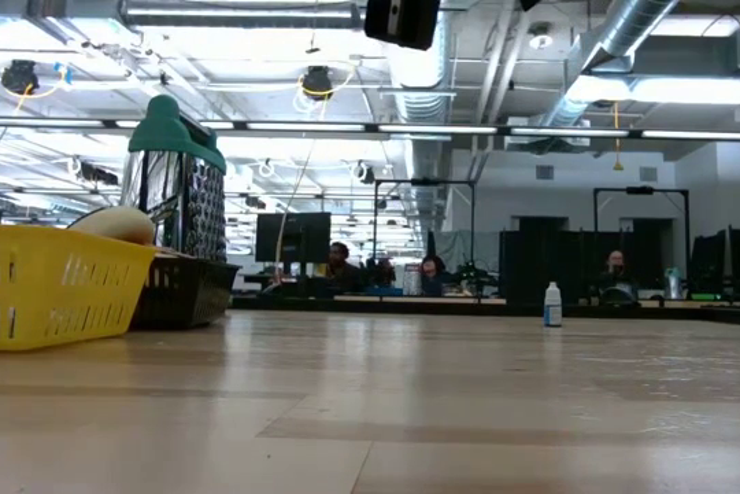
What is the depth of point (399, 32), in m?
0.303
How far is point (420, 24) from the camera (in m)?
0.279
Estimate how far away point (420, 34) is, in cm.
28.3
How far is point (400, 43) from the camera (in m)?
0.292
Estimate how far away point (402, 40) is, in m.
0.290
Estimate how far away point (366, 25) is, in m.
0.316
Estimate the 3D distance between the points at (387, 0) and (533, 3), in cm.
12.4
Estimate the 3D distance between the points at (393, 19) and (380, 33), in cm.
1.3
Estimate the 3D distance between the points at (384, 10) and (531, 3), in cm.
12.5
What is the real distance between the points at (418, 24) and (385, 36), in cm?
3.1
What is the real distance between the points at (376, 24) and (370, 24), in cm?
0.5
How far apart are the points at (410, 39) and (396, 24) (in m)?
0.023
